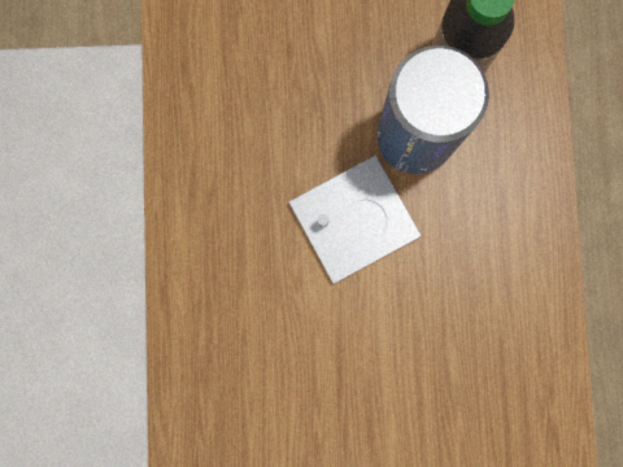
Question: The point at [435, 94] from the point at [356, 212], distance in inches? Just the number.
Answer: 6

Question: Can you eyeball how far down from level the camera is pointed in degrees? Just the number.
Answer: 84

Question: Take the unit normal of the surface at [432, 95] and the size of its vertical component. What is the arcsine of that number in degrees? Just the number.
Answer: 90

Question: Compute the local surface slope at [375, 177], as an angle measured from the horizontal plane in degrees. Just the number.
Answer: 0

